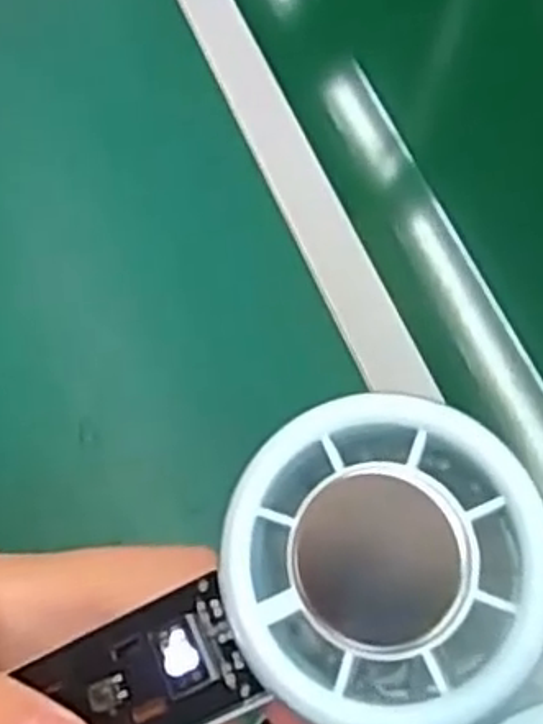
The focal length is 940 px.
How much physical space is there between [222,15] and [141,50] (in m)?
0.07

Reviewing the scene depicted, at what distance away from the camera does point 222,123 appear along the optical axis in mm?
729

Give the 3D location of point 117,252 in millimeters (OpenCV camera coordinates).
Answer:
(-120, -87, 726)

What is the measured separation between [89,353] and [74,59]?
0.762 ft

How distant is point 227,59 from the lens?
72.2 cm

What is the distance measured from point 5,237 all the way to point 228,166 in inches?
7.09

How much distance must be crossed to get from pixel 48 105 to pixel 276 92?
180 mm

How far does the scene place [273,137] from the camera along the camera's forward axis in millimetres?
721

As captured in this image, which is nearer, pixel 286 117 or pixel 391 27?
pixel 286 117

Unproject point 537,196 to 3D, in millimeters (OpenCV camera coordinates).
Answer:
(311, -197, 1104)

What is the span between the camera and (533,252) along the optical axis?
1.14 meters

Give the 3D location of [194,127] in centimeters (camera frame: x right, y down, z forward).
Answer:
(-6.1, -18.6, 72.9)

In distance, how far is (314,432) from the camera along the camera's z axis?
0.18m

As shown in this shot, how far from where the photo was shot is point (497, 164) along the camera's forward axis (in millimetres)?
1099

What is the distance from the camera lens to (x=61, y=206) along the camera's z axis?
0.72 m

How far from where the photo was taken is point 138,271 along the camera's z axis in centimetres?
72.8

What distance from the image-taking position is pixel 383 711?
0.17 meters

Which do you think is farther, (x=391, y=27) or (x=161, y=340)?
(x=391, y=27)

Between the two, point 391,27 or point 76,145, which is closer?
point 76,145

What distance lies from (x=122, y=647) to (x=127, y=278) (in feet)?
1.82

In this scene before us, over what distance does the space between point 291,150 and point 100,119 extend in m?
0.15
